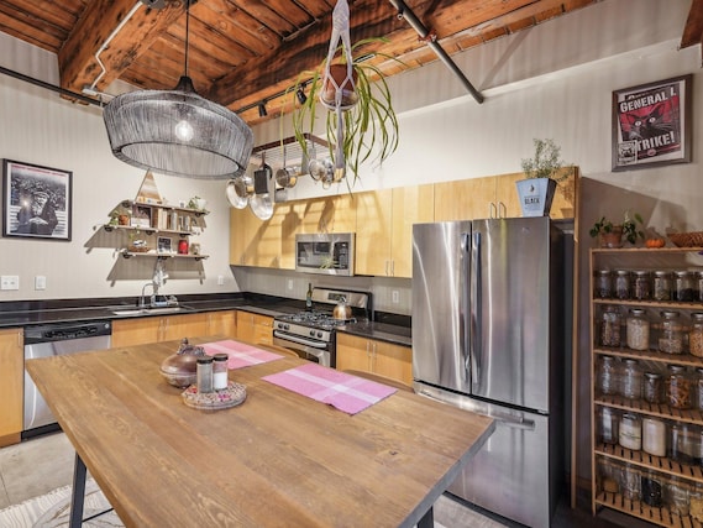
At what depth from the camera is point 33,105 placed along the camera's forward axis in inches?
126

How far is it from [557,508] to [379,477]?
2.01 m

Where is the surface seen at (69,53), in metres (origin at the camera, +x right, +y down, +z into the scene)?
(-2.37, -1.77, 3.05)

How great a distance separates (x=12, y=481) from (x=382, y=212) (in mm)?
3178

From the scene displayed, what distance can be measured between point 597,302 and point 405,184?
175 centimetres

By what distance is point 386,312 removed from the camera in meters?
3.54

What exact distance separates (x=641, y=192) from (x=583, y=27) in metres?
1.14

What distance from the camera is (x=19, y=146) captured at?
10.2 feet

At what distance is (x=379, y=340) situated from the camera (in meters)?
2.90

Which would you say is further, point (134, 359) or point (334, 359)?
point (334, 359)

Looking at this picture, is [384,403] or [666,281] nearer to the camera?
[384,403]

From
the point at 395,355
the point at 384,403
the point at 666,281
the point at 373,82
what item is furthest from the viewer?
the point at 373,82

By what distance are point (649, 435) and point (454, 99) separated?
101 inches

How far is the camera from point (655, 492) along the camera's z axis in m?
2.16

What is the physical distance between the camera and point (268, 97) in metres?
3.31

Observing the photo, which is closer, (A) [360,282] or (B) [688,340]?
(B) [688,340]

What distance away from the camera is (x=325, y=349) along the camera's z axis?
3.17 m

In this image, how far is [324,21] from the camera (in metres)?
2.65

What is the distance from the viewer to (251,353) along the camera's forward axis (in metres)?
2.12

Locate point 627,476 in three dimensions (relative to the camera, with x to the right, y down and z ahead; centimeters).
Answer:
(161, 124, 227)

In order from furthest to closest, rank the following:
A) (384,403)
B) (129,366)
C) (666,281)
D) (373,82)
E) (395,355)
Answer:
(373,82)
(395,355)
(666,281)
(129,366)
(384,403)

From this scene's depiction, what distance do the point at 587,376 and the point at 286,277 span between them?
3.11 metres

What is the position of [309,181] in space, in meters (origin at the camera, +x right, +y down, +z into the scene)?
(-0.46, -0.89, 4.02)
